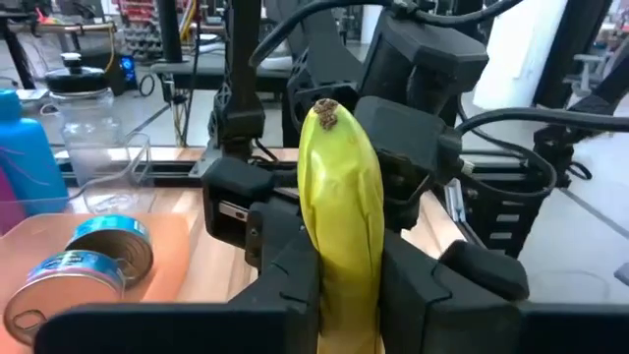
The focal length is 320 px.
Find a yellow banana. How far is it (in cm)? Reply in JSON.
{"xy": [339, 178], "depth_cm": 7.8}
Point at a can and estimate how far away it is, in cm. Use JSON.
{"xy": [112, 235], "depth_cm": 33.1}
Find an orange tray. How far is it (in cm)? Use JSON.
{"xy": [37, 239], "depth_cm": 36.6}
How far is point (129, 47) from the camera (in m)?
4.34
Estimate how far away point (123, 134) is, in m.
0.47
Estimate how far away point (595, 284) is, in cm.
156.8
